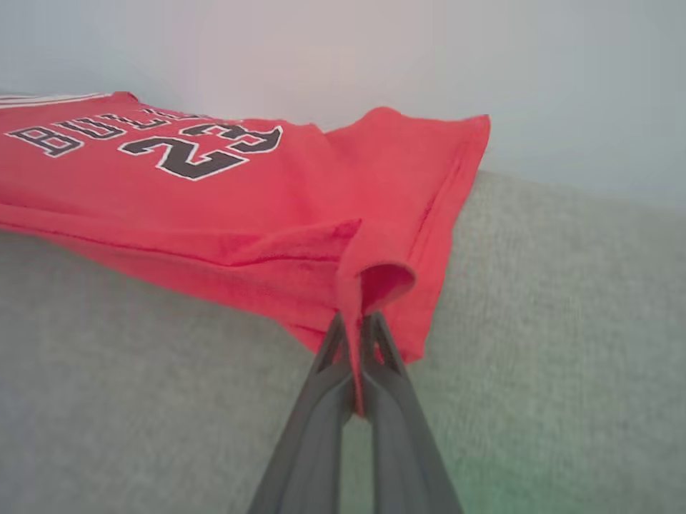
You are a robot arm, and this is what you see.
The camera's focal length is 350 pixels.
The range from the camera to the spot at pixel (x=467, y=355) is 147 mm.
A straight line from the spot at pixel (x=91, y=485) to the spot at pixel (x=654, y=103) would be 436 mm long.
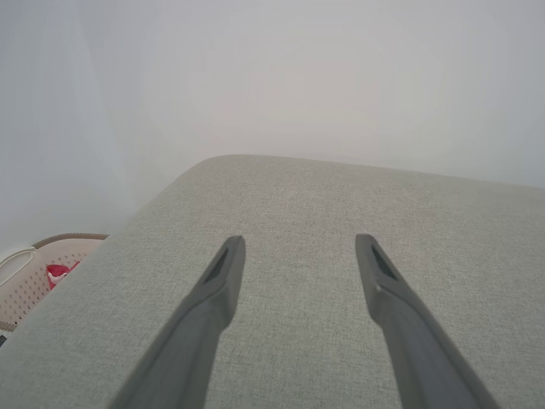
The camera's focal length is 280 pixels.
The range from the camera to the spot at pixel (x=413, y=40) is 506 mm.
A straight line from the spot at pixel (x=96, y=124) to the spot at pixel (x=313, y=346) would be 787 mm long.
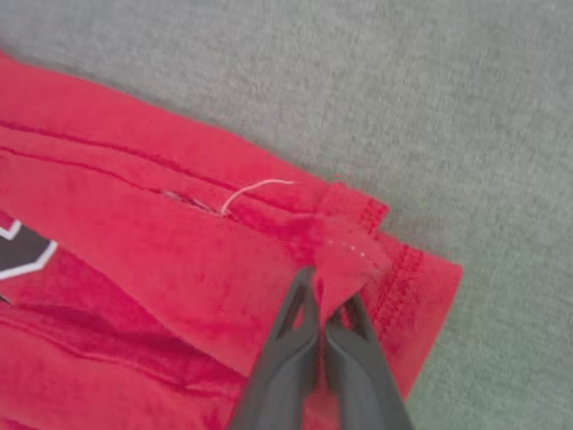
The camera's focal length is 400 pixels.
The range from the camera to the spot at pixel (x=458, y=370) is 123 mm.
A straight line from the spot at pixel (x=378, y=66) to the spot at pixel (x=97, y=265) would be 118 mm long.
